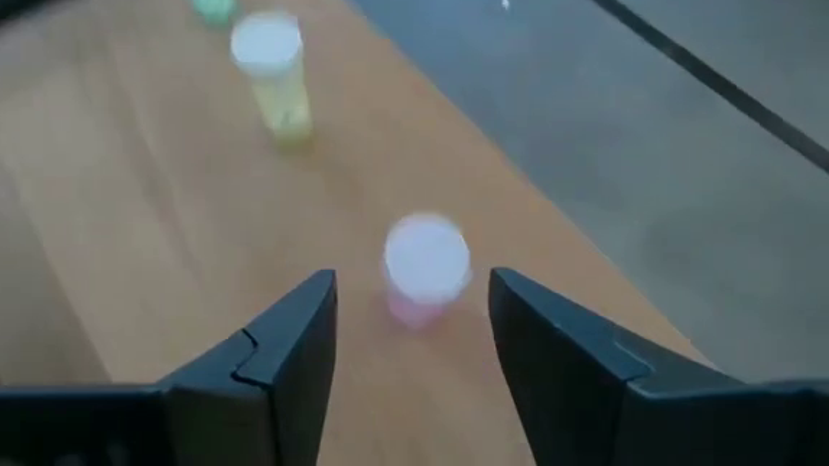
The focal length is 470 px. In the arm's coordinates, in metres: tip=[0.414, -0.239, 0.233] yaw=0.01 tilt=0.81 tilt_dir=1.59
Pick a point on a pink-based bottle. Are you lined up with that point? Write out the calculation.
Pink-based bottle: at (420, 270)
Going straight down, the gripper lands at: (403, 351)
Error right in the image ≈ 0.002 m
Error up in the image ≈ 0.014 m
Image right, in the arm's axes = (cos(yaw), sin(yaw)) = (cos(0.01), sin(0.01)) = (1.000, 0.010)
Image up, in the arm's axes = (-sin(yaw), cos(yaw)) = (-0.010, 1.000)
Move = error right * image right + error up * image up = 0.002 * (1.000, 0.010) + 0.014 * (-0.010, 1.000) = (0.002, 0.014) m
Target = tip + move = (0.414, -0.239) + (0.002, 0.014) = (0.416, -0.225) m
Distance to move = sqrt(0.002^2 + 0.014^2) = 0.014 m
Lined up (within 0.02 m)? 0.014 < 0.02, so yes
